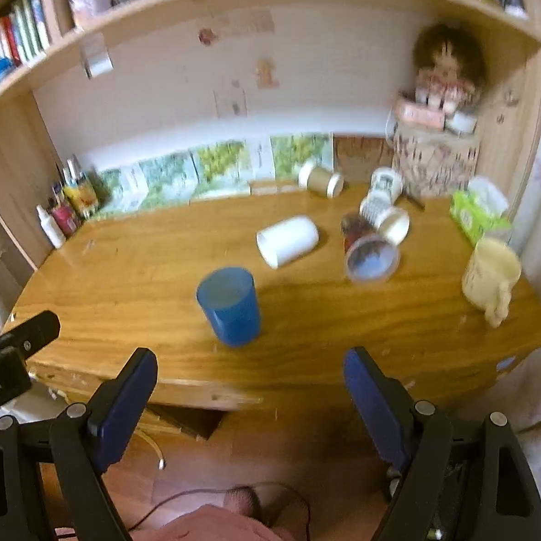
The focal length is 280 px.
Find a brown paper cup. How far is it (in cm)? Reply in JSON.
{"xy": [321, 179], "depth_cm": 57.7}
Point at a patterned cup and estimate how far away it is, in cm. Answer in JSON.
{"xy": [385, 217], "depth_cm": 43.7}
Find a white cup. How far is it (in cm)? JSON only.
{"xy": [286, 241], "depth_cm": 45.2}
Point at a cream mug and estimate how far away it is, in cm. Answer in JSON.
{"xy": [490, 274], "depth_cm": 29.9}
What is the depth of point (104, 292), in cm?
51.2
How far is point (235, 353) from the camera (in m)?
0.385
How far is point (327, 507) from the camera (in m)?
0.698
